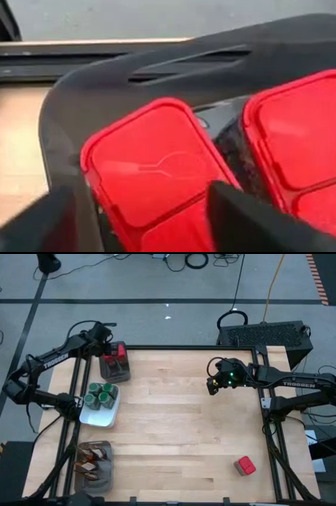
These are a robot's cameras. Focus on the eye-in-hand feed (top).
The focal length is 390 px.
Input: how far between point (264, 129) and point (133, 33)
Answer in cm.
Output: Somewhere around 103.0 centimeters.
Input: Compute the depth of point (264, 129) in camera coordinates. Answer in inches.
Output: Roughly 5.8 inches.
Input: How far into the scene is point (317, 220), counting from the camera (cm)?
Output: Close to 14.3 centimeters.
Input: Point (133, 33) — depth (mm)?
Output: Maybe 1132 millimeters.
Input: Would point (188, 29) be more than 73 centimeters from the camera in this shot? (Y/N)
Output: Y
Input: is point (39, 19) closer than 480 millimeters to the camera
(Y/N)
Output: N
